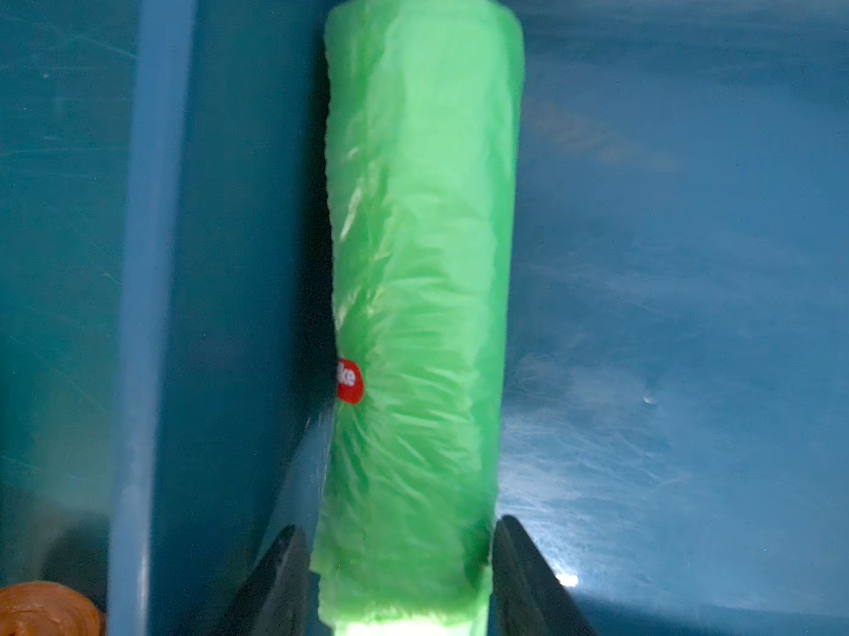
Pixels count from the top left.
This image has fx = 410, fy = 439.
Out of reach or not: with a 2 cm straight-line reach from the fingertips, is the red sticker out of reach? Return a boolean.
True
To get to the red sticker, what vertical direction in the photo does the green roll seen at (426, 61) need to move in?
down
